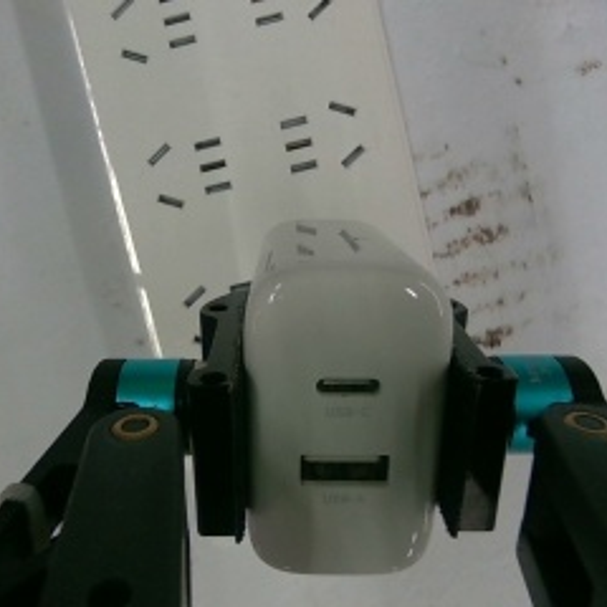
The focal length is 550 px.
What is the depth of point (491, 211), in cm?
18.5
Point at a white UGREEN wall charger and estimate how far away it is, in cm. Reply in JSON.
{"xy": [350, 309], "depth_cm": 8.0}
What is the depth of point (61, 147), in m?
0.19
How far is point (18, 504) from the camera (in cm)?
6.5
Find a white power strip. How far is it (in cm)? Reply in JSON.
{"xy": [241, 89], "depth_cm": 15.6}
